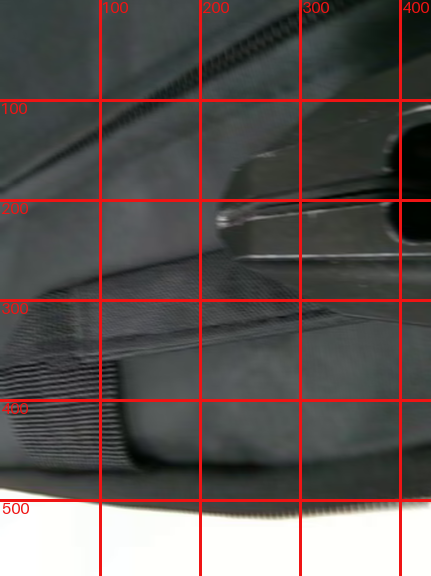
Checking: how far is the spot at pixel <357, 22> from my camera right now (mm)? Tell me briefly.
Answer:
Somewhere near 81 mm.
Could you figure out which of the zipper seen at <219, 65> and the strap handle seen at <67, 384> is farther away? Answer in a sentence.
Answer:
The more distant is the strap handle.
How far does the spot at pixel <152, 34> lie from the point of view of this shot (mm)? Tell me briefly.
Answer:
101 mm or so.
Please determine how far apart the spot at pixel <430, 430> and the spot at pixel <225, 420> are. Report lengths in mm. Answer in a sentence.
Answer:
It's about 44 mm.
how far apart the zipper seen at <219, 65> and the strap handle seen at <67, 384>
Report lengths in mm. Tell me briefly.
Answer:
About 86 mm apart.
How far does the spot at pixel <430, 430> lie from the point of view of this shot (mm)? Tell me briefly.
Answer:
Close to 94 mm.
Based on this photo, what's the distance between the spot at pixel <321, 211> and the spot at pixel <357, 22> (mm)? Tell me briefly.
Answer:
Roughly 39 mm in a straight line.
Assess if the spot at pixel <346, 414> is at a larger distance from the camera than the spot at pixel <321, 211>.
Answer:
Yes
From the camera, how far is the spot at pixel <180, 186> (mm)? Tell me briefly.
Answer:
108 mm or so.
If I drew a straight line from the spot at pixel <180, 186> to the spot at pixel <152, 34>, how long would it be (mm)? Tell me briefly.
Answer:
About 32 mm, straight-line.
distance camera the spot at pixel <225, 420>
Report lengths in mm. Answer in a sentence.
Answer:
That's 117 mm.
